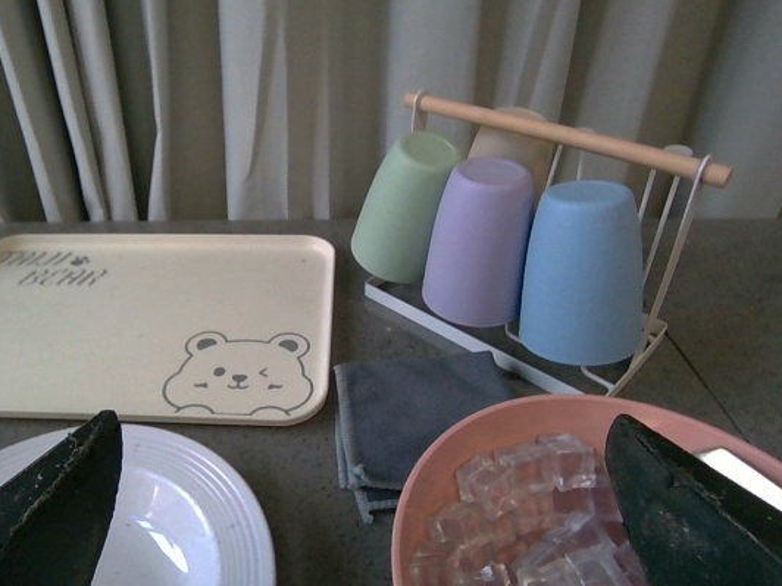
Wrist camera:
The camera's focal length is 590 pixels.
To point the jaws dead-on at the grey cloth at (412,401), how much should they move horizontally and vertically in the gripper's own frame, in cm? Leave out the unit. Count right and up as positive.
5.9, -19.9
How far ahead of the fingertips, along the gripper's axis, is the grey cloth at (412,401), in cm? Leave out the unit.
24.6
